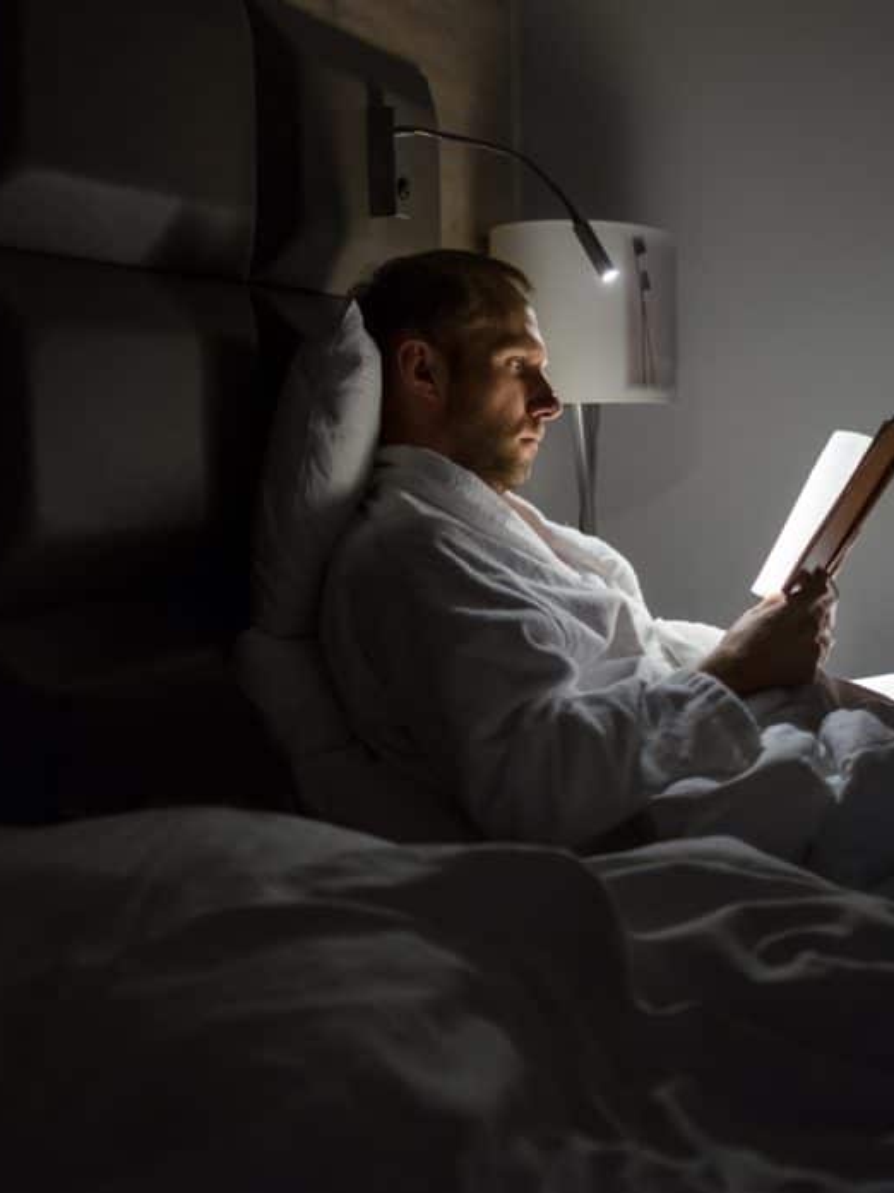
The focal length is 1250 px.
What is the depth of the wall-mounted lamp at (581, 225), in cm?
157.2
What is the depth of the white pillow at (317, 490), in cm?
127.3
